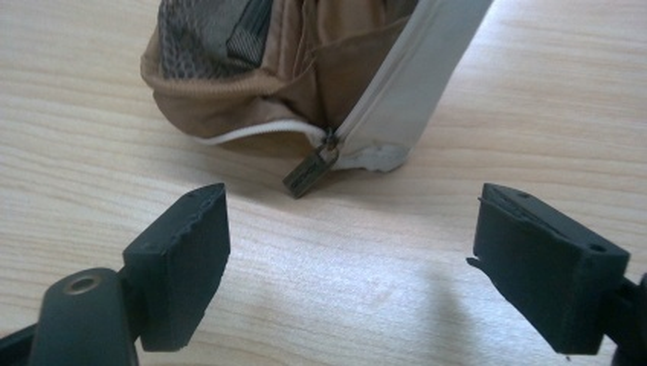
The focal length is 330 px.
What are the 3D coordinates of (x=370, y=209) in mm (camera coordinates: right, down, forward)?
(20, 11, 137)

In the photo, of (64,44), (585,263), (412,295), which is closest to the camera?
(585,263)

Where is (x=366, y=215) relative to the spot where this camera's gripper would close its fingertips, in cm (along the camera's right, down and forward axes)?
(0.9, 0.5, 2.3)

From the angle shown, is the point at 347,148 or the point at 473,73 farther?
the point at 473,73

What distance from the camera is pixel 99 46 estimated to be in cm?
21.6

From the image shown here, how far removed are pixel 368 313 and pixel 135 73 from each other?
189 millimetres

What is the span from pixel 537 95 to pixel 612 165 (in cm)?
4.8

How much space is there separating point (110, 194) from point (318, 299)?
0.11 meters

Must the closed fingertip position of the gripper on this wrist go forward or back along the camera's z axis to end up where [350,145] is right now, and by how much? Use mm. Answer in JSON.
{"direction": "forward", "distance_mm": 19}

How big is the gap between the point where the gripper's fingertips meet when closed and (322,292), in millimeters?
33

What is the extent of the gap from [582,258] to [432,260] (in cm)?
6.5

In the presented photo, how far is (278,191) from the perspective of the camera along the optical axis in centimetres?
14.5

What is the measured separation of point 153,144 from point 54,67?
10.7cm

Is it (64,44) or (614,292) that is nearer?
(614,292)

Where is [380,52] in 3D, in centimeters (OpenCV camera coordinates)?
(1.7, -3.9, 9.8)

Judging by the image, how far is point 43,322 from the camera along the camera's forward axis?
0.05 m

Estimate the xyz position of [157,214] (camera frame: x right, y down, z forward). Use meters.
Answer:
(-0.071, 0.013, 0.142)

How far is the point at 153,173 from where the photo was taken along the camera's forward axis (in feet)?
0.51

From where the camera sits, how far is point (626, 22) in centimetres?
19.5

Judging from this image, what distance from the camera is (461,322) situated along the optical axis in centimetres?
11.2

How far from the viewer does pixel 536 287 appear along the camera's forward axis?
0.07 m

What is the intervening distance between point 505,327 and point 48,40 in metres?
0.31

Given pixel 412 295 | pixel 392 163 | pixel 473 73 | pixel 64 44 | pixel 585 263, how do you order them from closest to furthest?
pixel 585 263 < pixel 412 295 < pixel 392 163 < pixel 473 73 < pixel 64 44

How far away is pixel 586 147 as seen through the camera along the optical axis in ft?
0.48

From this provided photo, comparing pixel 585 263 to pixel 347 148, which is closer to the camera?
pixel 585 263

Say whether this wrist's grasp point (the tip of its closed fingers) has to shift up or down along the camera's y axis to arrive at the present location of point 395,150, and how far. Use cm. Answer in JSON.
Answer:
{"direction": "up", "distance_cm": 2.2}

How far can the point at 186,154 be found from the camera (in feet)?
0.52
